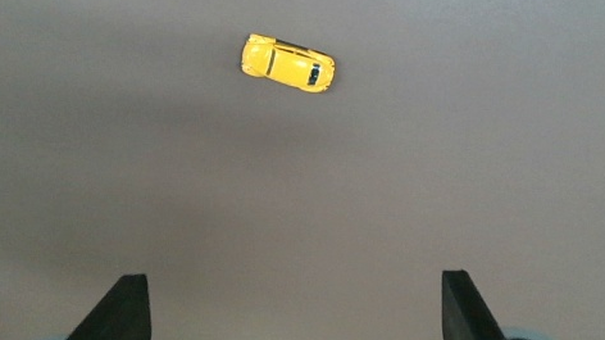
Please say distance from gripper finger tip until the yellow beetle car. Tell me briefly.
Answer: Around 38.9 cm to the yellow beetle car.
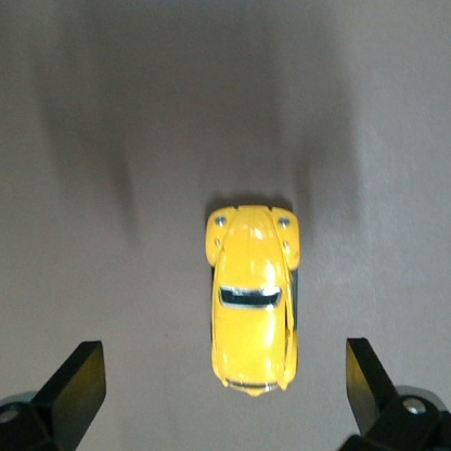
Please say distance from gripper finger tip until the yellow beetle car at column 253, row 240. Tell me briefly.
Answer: Around 4.8 cm to the yellow beetle car.
